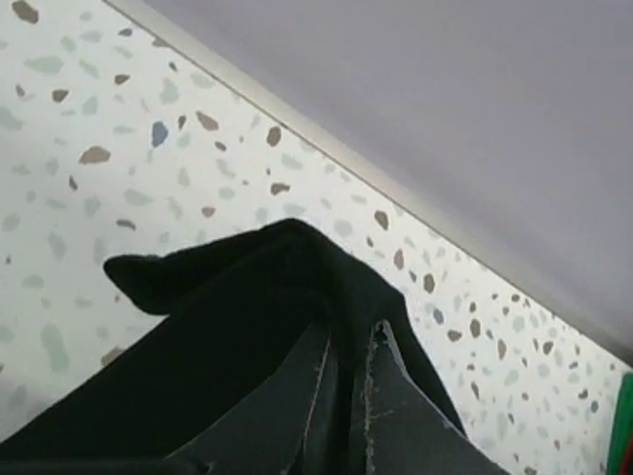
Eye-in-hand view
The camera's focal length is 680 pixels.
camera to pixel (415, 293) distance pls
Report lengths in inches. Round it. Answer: Around 25 inches
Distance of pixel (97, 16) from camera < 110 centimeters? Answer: Yes
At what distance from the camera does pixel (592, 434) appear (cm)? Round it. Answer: Around 72 centimeters
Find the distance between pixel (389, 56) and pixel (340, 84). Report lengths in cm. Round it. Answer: Around 6 centimeters
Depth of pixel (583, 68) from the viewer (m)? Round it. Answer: Around 0.47 meters
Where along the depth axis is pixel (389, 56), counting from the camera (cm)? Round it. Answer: Around 53 centimeters
